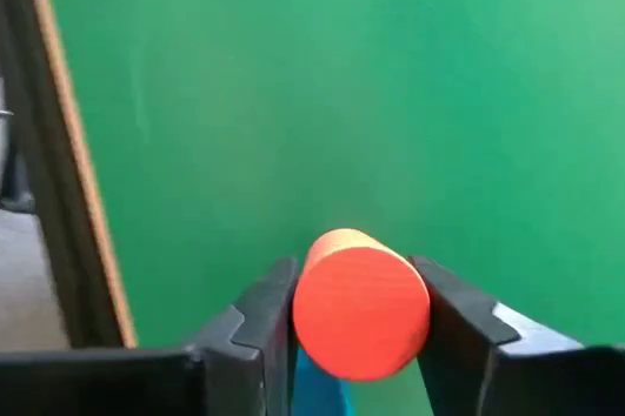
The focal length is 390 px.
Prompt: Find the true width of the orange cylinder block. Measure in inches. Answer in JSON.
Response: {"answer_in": 1}

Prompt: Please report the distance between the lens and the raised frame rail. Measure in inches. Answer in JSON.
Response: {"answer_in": 6}

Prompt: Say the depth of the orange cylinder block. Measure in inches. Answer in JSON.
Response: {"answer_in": 3}

